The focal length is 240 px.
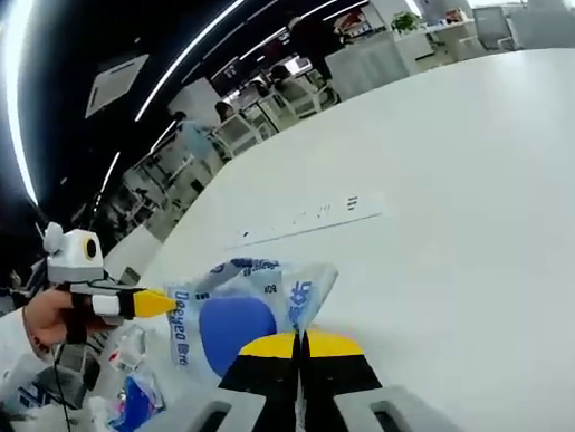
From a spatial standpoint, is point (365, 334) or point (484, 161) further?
point (484, 161)

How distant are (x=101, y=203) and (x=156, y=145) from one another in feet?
6.200

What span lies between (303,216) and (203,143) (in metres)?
3.562

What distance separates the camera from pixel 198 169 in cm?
438.7

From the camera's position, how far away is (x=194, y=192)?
4782mm

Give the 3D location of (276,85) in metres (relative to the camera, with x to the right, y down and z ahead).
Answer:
(-0.134, -1.463, 2.353)

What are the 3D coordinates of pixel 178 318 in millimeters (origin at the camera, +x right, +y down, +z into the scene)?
(-117, 107, 213)

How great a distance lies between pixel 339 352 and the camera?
0.082m

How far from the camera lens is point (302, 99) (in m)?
2.467

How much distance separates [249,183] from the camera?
2.051 ft

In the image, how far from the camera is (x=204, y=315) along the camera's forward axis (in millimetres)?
185

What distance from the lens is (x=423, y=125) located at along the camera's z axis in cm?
33.2

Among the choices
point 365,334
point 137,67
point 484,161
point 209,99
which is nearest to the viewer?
point 365,334

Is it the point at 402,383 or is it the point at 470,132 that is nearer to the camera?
the point at 402,383

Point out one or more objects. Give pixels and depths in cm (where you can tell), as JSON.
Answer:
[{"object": "blue packet", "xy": [133, 400]}, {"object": "thin bar", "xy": [312, 219], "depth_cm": 32.5}]

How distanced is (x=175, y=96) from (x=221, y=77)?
96.90 inches

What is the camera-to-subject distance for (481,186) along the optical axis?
7.17 inches

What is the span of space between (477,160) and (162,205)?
538.2 centimetres
